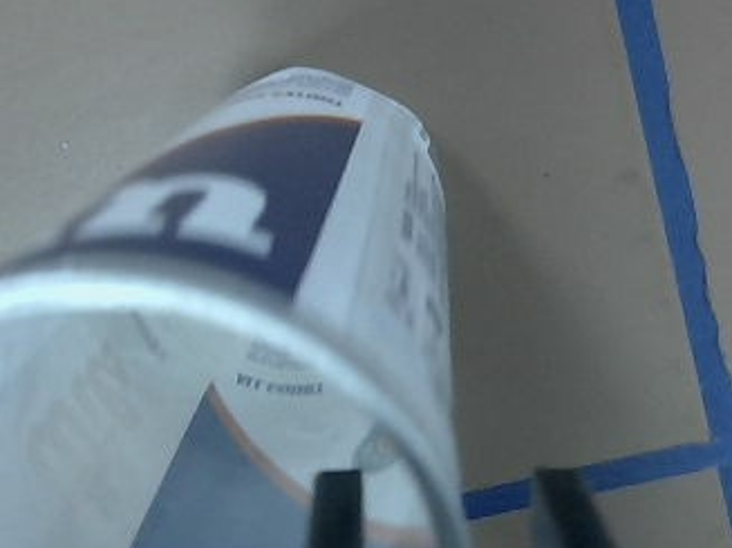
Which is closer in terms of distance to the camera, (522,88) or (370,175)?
(370,175)

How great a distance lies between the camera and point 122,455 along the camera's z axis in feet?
0.63

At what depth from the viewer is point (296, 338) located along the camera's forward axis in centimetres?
12.2

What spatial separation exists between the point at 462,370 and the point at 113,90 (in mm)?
136

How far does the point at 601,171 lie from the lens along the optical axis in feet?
1.01

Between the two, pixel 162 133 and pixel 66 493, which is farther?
pixel 162 133

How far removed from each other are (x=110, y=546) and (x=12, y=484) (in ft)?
0.07

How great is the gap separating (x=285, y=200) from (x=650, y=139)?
0.18m

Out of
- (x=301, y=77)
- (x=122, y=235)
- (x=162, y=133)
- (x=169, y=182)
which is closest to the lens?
(x=122, y=235)

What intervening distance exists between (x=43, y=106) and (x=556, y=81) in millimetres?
153

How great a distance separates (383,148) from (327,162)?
4.0 centimetres

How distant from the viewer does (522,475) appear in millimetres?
333

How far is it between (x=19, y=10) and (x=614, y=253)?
191mm

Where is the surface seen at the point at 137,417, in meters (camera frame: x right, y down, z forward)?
(-0.044, 0.027, 0.200)

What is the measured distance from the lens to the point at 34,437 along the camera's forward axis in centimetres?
17.6

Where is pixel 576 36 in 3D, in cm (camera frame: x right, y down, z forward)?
(6.0, -6.8, 30.0)

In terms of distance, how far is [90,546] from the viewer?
0.583 ft

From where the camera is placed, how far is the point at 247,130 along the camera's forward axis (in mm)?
205

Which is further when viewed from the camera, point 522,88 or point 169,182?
point 522,88

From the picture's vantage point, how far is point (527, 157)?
1.014 ft

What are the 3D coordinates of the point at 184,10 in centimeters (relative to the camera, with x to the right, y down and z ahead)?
(-5.3, -7.7, 30.7)

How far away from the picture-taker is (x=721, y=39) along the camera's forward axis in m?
0.30

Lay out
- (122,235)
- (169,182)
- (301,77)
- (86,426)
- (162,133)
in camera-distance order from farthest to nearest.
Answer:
1. (162,133)
2. (301,77)
3. (86,426)
4. (169,182)
5. (122,235)
